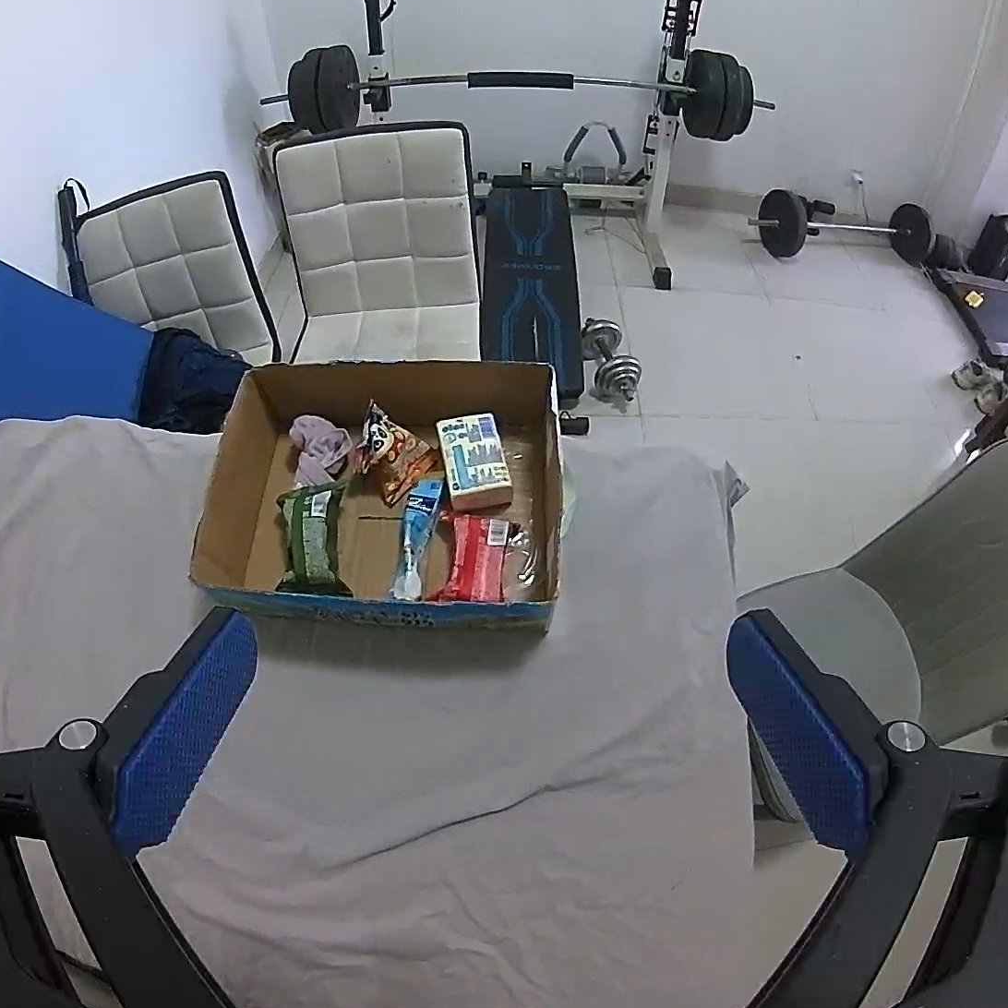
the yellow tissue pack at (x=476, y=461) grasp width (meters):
0.065
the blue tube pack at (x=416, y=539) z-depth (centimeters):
57.8
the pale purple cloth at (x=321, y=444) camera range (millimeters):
610
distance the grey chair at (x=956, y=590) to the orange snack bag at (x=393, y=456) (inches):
34.5
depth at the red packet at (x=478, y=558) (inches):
21.6
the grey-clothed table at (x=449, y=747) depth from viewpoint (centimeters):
47.9
